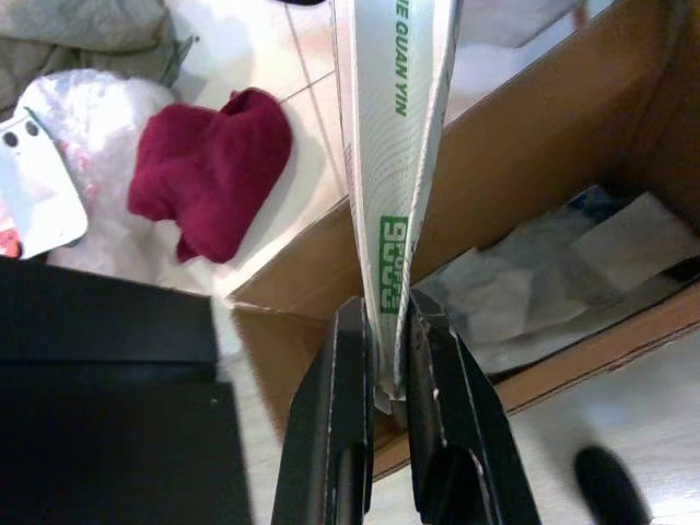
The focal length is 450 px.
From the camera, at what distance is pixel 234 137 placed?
0.847 m

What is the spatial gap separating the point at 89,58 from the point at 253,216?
1.628 ft

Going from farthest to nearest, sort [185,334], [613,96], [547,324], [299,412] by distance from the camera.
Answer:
[185,334] > [547,324] > [613,96] > [299,412]

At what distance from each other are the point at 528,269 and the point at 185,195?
2.088 ft

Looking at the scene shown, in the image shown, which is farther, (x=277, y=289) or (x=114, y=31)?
(x=114, y=31)

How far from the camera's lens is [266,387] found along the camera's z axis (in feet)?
1.226

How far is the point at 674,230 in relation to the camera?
51.2cm

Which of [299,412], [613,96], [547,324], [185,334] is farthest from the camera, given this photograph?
[185,334]

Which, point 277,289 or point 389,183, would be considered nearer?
point 389,183

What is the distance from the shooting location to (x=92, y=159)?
34.04 inches

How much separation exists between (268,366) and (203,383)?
49.1 cm

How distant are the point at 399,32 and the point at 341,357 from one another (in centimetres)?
5.7

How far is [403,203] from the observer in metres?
0.078

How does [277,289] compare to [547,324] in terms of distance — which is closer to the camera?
[277,289]

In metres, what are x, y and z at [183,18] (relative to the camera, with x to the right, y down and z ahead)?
(-0.449, -0.639, 1.172)

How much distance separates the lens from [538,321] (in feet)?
1.676

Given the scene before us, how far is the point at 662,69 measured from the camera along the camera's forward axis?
1.218 feet

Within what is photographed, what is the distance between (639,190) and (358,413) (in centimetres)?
61.2

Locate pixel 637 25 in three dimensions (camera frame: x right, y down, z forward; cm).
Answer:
(20.9, -17.4, 33.0)

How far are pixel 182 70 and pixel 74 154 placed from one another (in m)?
0.403

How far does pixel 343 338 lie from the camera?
8.1 centimetres

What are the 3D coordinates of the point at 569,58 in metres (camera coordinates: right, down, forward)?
(0.161, -0.151, 0.333)

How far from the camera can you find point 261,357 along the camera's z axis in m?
0.393
